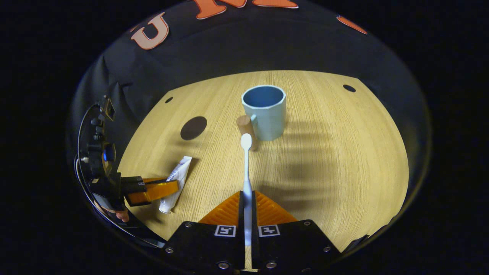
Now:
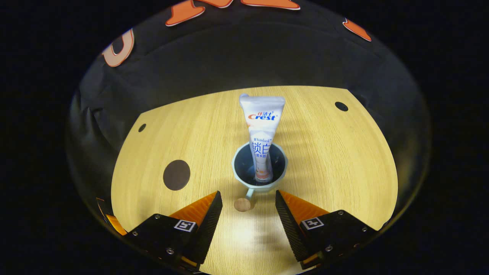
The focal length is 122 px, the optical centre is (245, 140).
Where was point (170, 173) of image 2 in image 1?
[188, 127]
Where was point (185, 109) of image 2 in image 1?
[210, 85]
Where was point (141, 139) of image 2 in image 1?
[166, 108]
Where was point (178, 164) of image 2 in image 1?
[197, 119]
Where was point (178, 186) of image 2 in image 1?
[193, 136]
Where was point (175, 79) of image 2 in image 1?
[204, 60]
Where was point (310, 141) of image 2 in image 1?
[314, 107]
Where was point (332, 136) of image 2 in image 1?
[335, 107]
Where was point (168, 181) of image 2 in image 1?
[184, 133]
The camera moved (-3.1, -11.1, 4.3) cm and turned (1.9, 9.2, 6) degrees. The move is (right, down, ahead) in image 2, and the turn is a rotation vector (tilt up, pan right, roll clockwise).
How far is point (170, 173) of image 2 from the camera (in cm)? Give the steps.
Same point in image 1: (188, 127)
Lens distortion: too large to triangulate
Depth by eye ≈ 27.4 cm
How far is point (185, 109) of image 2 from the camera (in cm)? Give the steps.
Same point in image 1: (210, 85)
Lens distortion: too large to triangulate
Depth by eye ≈ 43.4 cm
